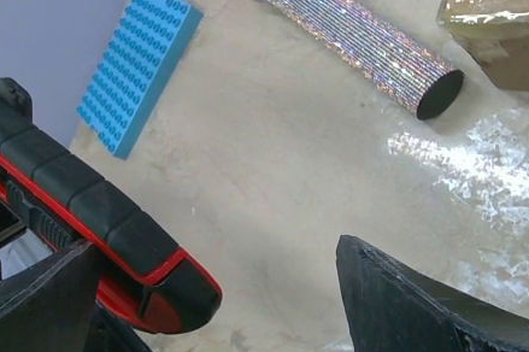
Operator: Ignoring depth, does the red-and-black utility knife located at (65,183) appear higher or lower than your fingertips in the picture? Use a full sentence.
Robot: The red-and-black utility knife located at (65,183) is higher in the picture.
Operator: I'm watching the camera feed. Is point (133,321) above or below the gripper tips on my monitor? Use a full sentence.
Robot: Point (133,321) appears below the gripper tips in the 2D image.
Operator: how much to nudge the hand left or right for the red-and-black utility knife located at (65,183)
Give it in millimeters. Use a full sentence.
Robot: Laterally, the red-and-black utility knife located at (65,183) lies away from the gripper tips by 45 mm left.
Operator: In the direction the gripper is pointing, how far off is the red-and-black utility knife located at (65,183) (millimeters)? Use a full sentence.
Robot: The remaining forward travel before the fingers are even with the red-and-black utility knife located at (65,183) is 11 mm.
